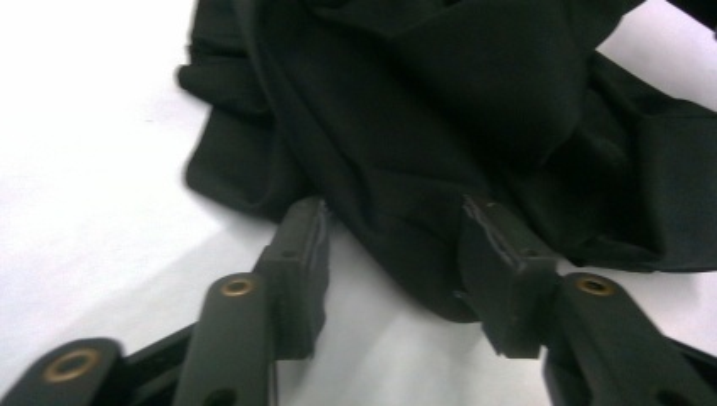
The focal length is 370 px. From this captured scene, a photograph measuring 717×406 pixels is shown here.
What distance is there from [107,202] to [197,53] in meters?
0.058

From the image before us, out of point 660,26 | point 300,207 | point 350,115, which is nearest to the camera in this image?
point 300,207

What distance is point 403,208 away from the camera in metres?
0.105

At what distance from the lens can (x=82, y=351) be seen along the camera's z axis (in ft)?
0.181

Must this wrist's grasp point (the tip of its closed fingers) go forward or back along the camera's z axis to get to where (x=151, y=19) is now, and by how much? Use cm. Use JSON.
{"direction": "forward", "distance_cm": 2.8}

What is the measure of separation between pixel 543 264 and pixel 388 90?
70 millimetres

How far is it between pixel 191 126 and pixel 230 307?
0.078 metres

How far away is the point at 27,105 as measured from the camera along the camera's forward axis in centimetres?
10.9

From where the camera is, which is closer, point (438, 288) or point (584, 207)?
point (438, 288)

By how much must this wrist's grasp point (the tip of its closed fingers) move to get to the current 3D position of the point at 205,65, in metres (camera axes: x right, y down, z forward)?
(-0.060, -0.053, 0.006)

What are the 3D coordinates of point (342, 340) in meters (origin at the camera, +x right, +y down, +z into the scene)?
(-0.005, 0.038, 0.103)

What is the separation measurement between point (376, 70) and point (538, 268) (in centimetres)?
7.4

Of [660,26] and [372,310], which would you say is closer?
[372,310]

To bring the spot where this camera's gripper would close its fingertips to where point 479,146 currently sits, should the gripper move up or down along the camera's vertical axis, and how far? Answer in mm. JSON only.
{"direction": "up", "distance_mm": 28}

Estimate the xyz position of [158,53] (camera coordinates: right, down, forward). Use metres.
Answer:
(-0.074, -0.055, 0.134)

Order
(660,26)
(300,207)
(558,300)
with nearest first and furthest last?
(558,300)
(300,207)
(660,26)

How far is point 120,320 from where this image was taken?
0.089 meters

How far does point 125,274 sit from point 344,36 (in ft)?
0.290

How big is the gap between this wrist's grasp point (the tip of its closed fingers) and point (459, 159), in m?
0.032

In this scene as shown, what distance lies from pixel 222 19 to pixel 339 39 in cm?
6.1

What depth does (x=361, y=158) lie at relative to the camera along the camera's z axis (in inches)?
4.26

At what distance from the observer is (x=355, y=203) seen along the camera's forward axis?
101mm

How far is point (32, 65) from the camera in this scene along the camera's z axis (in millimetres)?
116

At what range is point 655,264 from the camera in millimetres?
141

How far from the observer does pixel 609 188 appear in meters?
0.154

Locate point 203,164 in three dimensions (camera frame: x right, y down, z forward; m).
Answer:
(-0.044, -0.011, 0.103)

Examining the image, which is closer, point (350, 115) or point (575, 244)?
point (350, 115)
